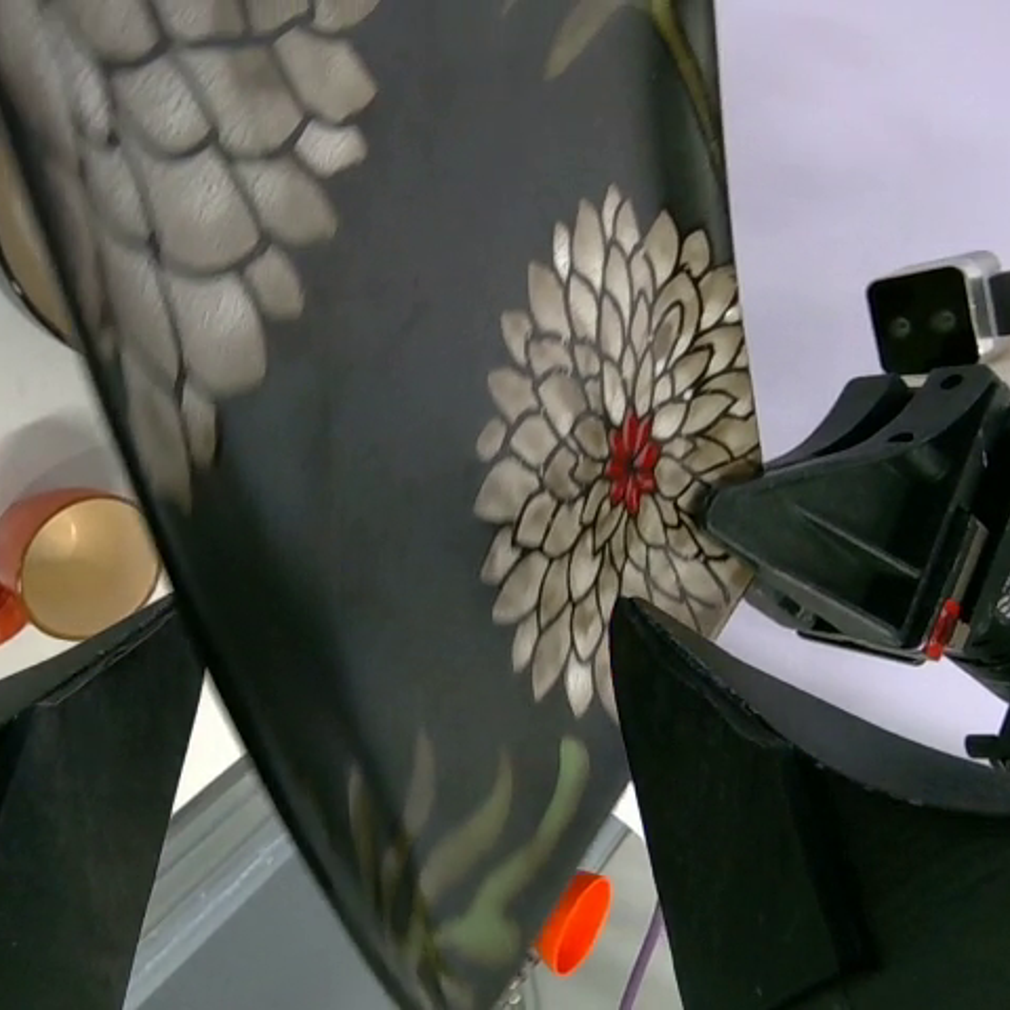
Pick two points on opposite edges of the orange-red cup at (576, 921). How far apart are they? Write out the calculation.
Physical size ≈ 11.0 cm
Endpoints: (552, 970), (599, 876)
Apparent size = √((599 - 552)² + (970 - 876)²) = 105 px
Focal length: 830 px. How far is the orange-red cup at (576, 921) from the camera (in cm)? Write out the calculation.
Distance = focal length × physical size / apparent size = 830 × 11.0 / 105 = 87.0 cm
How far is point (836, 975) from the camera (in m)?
0.069
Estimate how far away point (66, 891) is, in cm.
9.5
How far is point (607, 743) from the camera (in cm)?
20.7
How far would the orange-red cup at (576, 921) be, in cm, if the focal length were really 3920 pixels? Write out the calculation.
Distance = focal length × physical size / apparent size = 3920 × 11.0 / 105 = 410.7 cm
